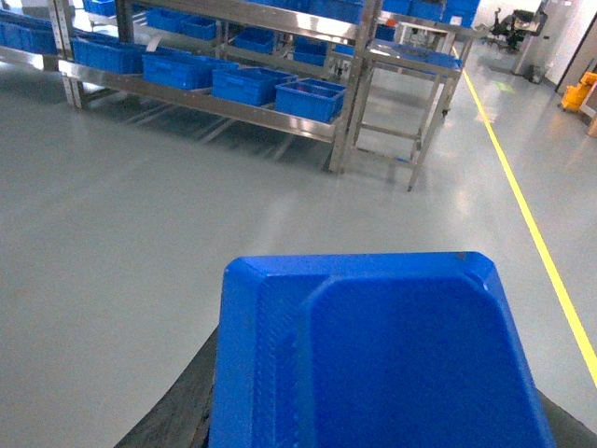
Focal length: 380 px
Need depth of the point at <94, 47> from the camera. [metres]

2.351

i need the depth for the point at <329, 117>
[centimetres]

226.7

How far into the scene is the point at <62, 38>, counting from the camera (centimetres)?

243.9

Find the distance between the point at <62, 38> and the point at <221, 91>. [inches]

44.4

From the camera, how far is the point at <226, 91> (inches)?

92.2

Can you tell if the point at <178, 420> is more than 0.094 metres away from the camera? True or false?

false

